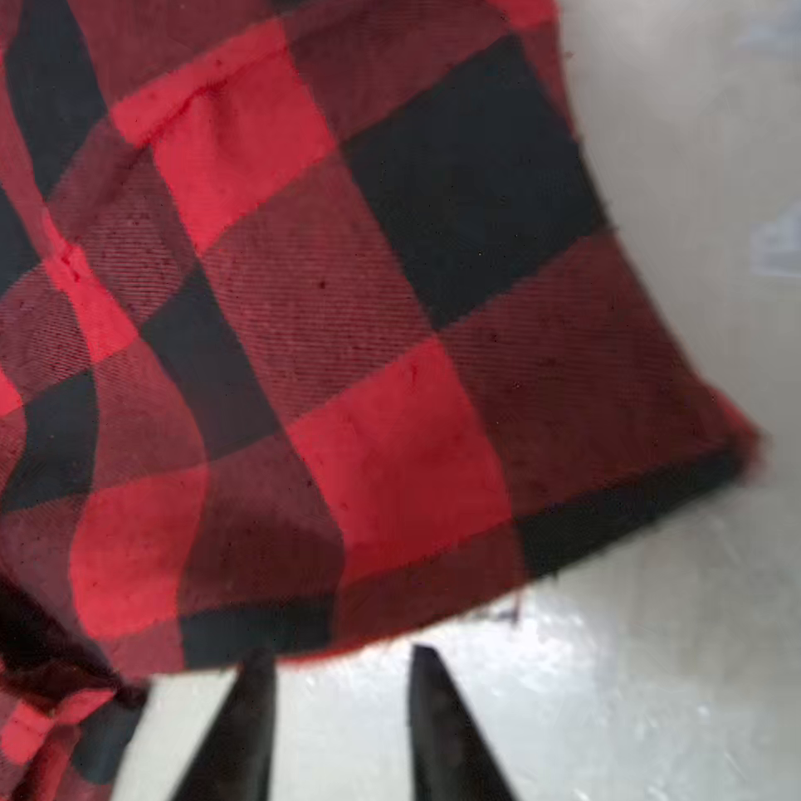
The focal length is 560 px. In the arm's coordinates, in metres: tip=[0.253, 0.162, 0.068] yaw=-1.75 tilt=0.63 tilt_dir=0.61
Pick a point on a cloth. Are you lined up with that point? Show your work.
Cloth: pixel (111, 335)
Where the gripper would land if lowered straight down: (425, 583)
Error right in the picture ≈ -0.089 m
Error up in the picture ≈ 0.057 m
Picture right, in the arm's axes = (cos(yaw), sin(yaw)) = (cos(-1.75), sin(-1.75)) = (-0.178, -0.984)
Picture up, in the arm's axes = (-sin(yaw), cos(yaw)) = (0.984, -0.178)
Move = error right * picture right + error up * picture up = -0.089 * (-0.178, -0.984) + 0.057 * (0.984, -0.178) = (0.072, 0.077) m
Target = tip + move = (0.253, 0.162) + (0.072, 0.077) = (0.325, 0.239) m
Length of the move = sqrt(0.072^2 + 0.077^2) = 0.105 m
Lined up (within 0.02 m)? 0.105 >= 0.02, so no
